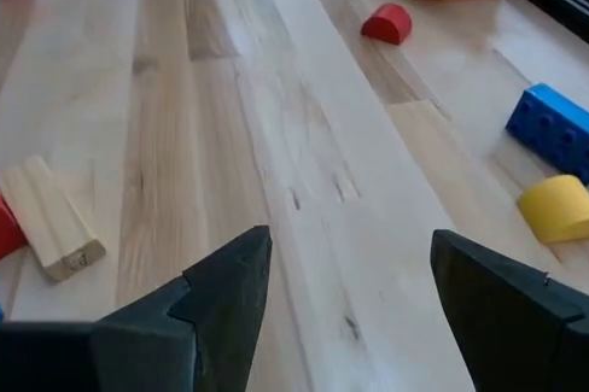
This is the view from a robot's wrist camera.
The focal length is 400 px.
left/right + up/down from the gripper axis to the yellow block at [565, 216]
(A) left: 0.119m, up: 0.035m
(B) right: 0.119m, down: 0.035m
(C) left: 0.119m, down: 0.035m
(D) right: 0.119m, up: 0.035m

(B)

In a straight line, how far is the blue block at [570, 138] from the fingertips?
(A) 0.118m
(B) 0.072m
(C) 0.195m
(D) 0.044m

(C)

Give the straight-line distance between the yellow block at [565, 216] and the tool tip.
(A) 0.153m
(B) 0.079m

(A)

